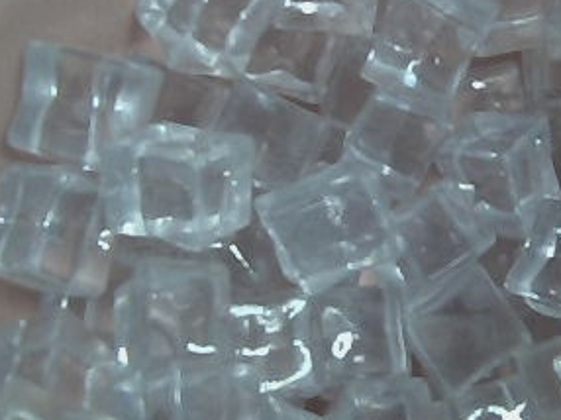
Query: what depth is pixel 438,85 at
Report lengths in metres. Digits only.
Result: 0.209
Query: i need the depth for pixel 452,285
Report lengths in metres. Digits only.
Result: 0.206
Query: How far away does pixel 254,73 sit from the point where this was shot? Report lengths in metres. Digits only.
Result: 0.214
